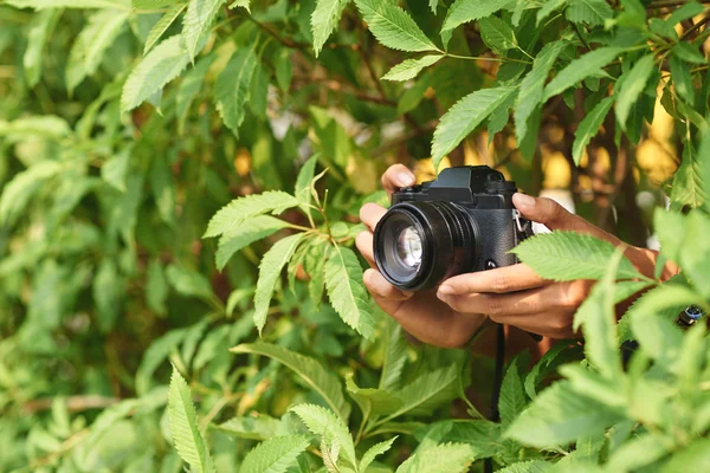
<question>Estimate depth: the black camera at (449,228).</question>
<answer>Approximately 95.0 cm.</answer>
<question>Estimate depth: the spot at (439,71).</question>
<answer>Approximately 113.4 cm.</answer>
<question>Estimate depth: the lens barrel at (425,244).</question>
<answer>Approximately 93.4 cm.</answer>
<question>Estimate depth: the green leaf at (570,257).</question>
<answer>Approximately 79.1 cm.</answer>
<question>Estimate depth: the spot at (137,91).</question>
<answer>Approximately 106.2 cm.</answer>
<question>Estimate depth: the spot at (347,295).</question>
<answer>Approximately 99.8 cm.</answer>
